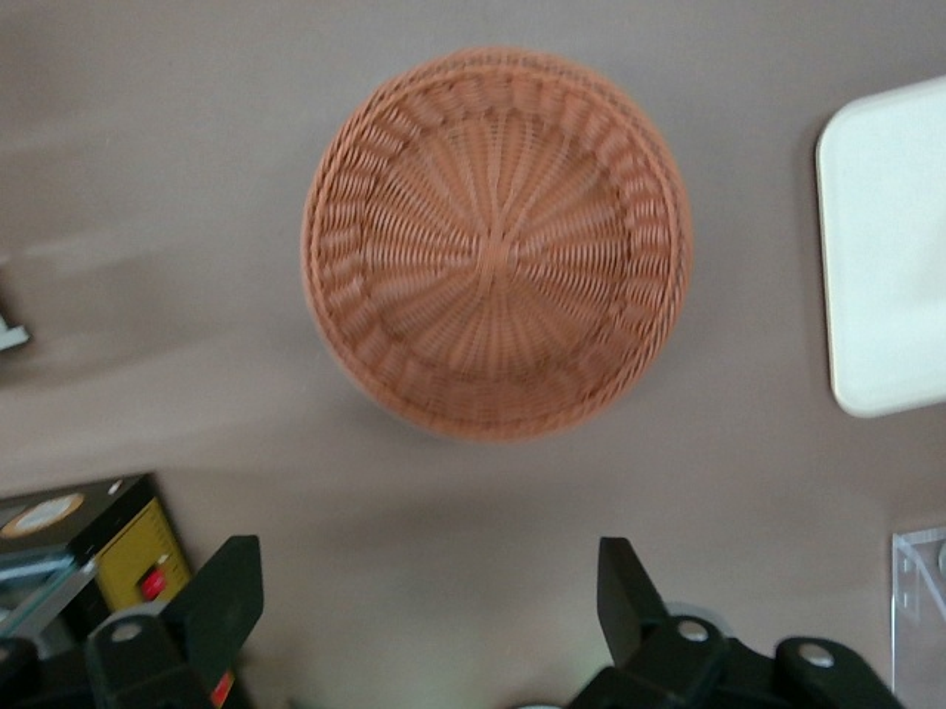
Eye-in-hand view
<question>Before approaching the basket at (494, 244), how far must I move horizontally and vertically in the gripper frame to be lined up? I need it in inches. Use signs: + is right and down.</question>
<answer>(1.1, -3.8)</answer>
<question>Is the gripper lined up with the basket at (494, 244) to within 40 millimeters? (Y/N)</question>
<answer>N</answer>
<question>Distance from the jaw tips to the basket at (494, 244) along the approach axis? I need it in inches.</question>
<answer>12.9</answer>
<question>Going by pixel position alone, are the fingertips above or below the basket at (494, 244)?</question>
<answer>below</answer>
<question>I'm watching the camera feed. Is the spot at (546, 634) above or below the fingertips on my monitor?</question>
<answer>below</answer>
